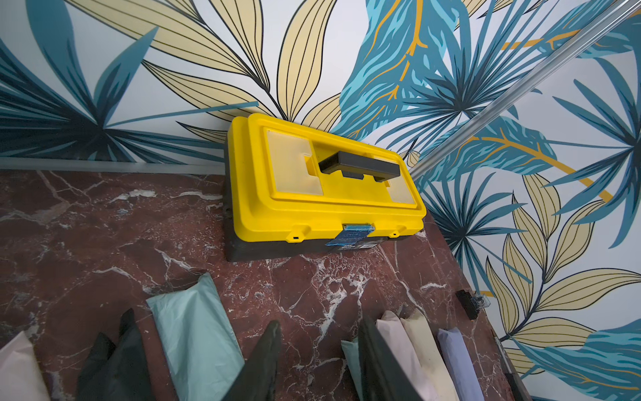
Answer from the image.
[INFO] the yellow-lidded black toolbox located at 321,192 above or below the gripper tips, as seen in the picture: above
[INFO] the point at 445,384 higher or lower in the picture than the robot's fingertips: lower
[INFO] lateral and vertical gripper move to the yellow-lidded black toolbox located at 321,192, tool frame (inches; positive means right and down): [0.1, 1.7]
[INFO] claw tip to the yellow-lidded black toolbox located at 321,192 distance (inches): 8.6
